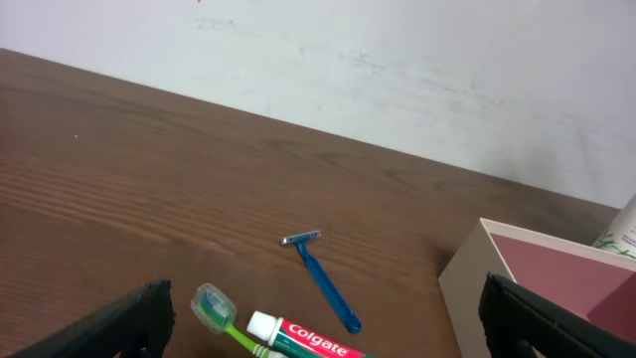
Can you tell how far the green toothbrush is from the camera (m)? 0.244 m.
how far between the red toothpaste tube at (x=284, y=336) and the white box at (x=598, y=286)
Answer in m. 0.345 m.
